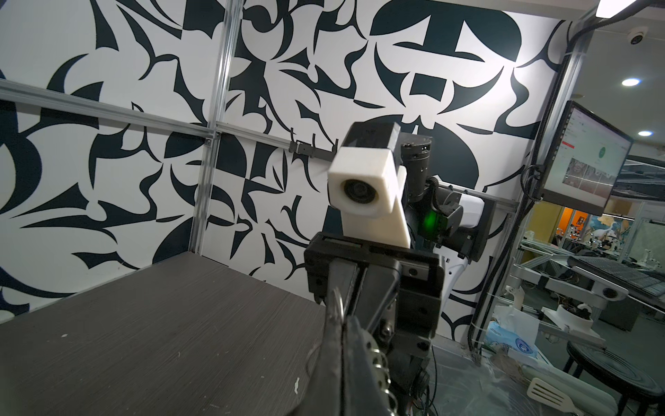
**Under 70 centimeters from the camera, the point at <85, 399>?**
Yes

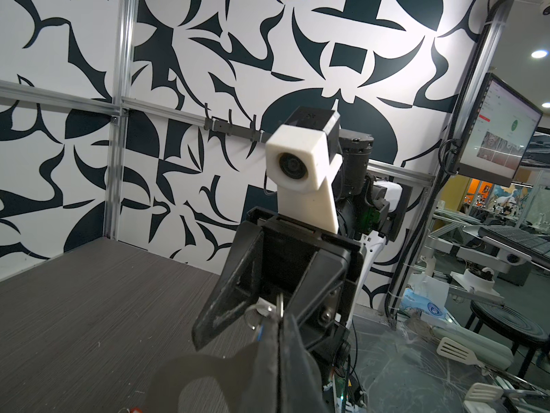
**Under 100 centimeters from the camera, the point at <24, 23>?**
Yes

